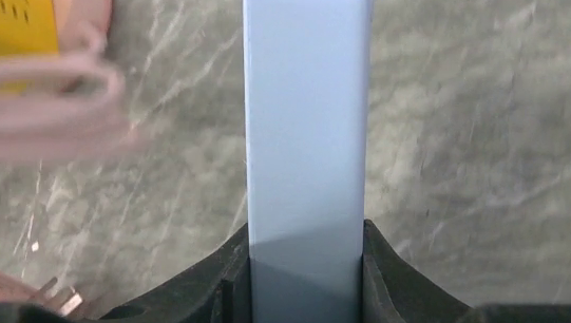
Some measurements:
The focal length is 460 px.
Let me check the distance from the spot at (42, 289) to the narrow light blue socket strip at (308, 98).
26.3 centimeters

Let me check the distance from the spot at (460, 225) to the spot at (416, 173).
2.8 centimeters

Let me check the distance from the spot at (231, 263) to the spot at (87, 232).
21.0 centimeters

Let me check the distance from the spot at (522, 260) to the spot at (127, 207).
21.0 centimeters

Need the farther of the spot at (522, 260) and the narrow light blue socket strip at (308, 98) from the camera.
The spot at (522, 260)

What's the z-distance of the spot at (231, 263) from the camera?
10.4 centimeters

